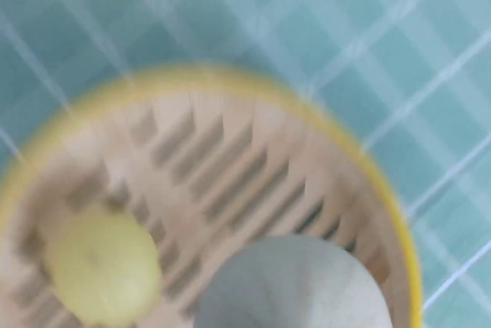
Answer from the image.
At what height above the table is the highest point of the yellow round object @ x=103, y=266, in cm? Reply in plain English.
Its top is 6.4 cm up.

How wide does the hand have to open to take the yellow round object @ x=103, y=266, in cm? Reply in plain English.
Roughly 6.0 cm.

